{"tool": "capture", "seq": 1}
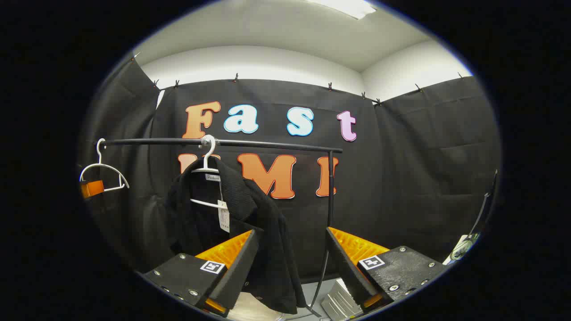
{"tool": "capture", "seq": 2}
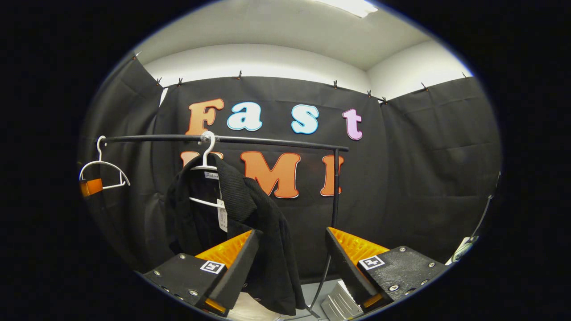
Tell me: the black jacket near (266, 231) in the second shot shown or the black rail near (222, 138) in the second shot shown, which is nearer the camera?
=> the black jacket
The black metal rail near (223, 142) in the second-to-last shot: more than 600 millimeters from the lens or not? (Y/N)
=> N
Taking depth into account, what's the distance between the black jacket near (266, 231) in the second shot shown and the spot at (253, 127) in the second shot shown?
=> around 800 millimeters
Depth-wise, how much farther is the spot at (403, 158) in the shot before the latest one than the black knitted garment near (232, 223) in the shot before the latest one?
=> around 651 millimeters
